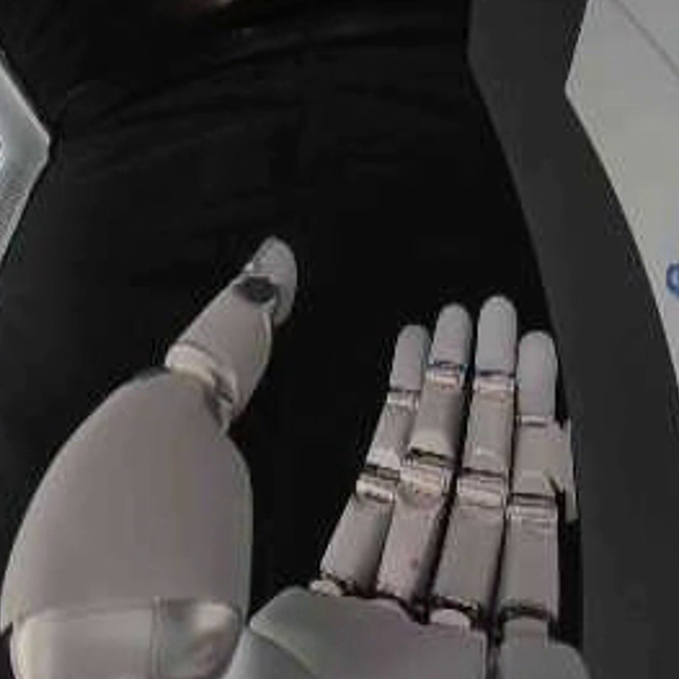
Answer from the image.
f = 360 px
Q: Say whether the spot at pixel 422,11 is located less than 0.5 metres from the camera that shot this. Return JSON.
A: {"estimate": false}
Q: Seen from the camera, which is farther off, the spot at pixel 228,251 or the spot at pixel 321,357? Return JSON.
A: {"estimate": "spot at pixel 228,251"}
Q: From where this photo was taken, how far away is the spot at pixel 132,290? I need it in m. Return JSON.
A: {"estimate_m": 0.814}
